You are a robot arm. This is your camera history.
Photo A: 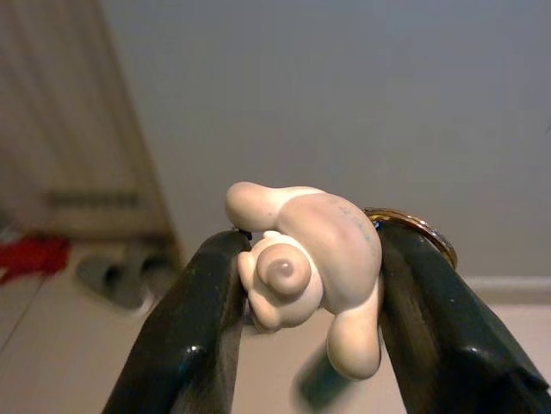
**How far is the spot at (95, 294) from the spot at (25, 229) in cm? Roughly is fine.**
28cm.

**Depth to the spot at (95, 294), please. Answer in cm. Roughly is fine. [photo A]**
83cm.

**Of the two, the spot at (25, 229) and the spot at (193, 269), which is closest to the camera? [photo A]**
The spot at (193, 269).

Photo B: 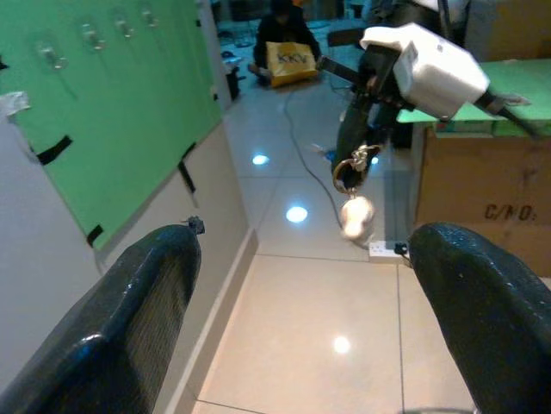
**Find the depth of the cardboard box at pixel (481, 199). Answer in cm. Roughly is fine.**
98cm.

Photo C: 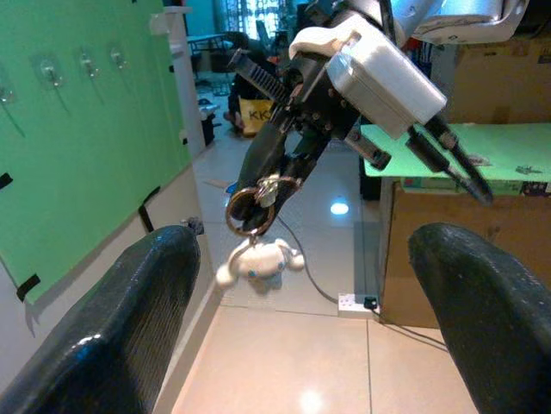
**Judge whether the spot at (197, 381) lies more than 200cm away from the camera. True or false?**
False.

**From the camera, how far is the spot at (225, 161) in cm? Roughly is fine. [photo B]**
105cm.

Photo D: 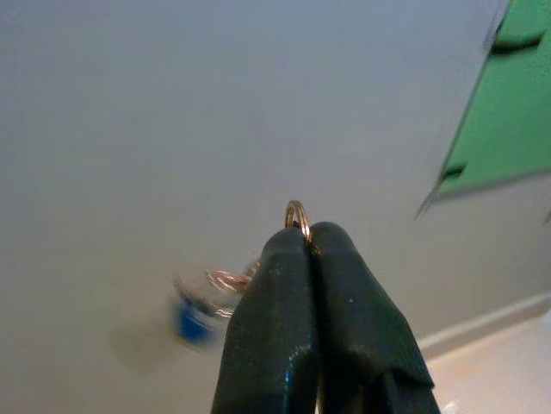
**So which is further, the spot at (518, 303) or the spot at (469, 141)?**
The spot at (518, 303).

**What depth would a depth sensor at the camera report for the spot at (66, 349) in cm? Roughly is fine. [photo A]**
80cm.

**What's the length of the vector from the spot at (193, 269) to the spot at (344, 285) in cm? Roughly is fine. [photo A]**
3cm.

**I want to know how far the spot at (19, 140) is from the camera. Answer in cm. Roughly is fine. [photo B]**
45cm.

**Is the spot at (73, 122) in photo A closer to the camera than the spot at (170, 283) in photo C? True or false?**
False.

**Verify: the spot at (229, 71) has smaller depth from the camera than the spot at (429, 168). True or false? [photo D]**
True.

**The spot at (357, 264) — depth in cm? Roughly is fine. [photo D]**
7cm.

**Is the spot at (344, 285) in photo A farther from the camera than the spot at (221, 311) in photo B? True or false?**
False.

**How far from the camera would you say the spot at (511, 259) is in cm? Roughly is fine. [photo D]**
74cm.

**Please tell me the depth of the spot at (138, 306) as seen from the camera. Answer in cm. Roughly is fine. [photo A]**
82cm.

